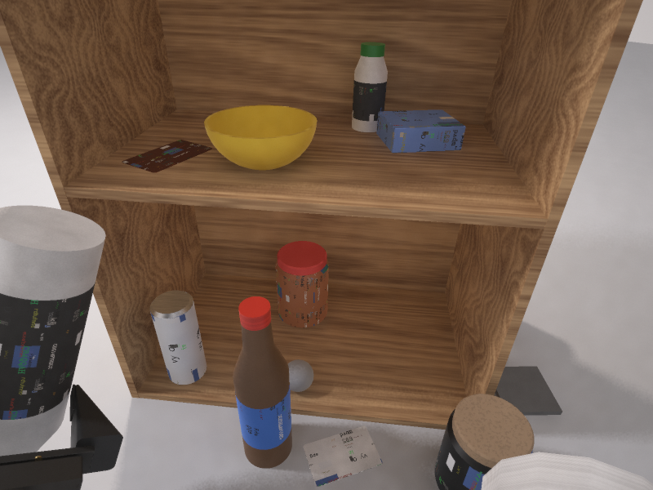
Input: What is the distance between the camera and the bottle seen at (262,388)? Give it in inches.
Output: I'd estimate 16.7 inches.
Input: So how far away from us is the box seen at (419,131) in this picture? Give it in inches.
Output: It's about 19.1 inches away.
Input: Check if the ball seen at (299,375) is closer to camera than the spot at (210,267). True or false?
Output: true
Input: Could you estimate how far the bowl seen at (261,126) is from the camera? Give it in inches.
Output: It's about 19.4 inches away.
